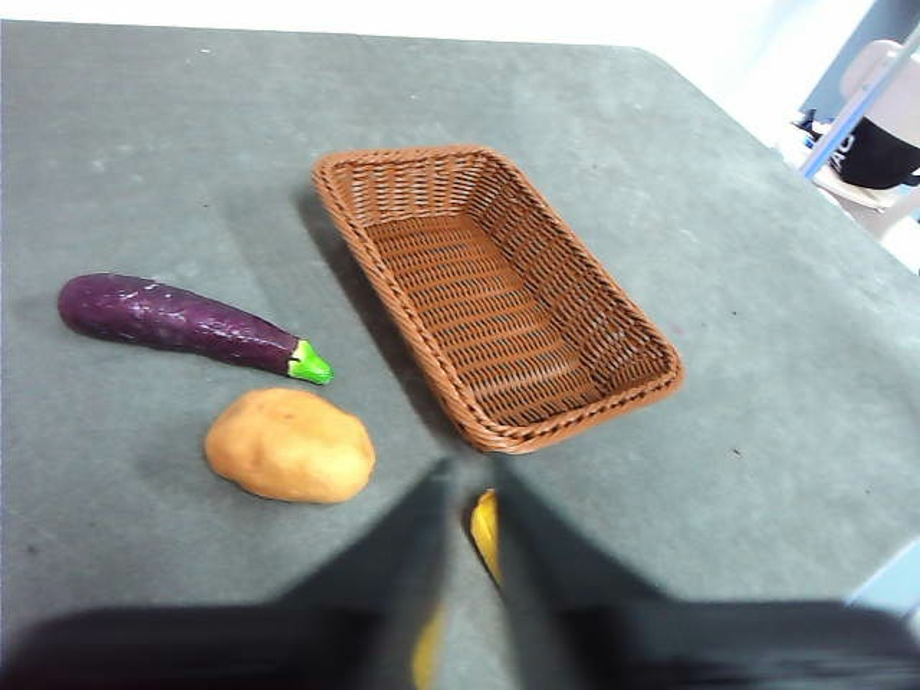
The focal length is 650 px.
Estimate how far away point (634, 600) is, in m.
0.077
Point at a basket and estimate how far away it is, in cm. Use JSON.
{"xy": [532, 345], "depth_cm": 54.1}
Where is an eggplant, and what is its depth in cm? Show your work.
Position in the image: (104, 305)
Opposite edges: (192, 351), (203, 298)
Apparent span = sqrt((203 - 192)^2 + (351 - 298)^2) = 54 px
Physical span: about 3.5 cm
Depth = focal length * physical span / apparent span = 650 * 3.5 / 54 = 42.1 cm
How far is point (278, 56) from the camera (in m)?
0.728
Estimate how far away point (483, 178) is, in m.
0.620
